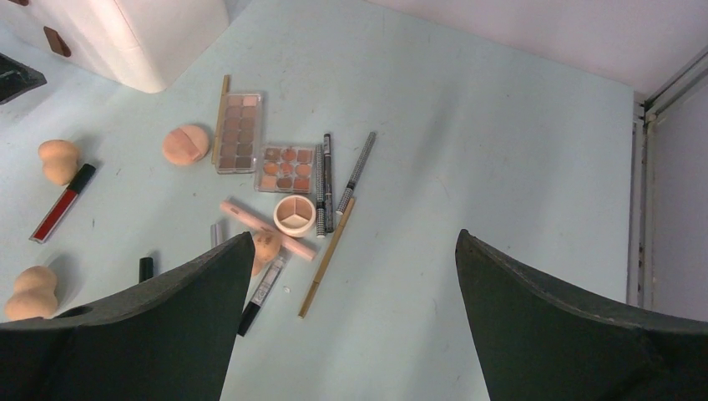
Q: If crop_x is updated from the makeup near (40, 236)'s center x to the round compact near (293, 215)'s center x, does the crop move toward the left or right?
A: Right
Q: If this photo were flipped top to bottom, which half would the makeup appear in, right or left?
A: Left
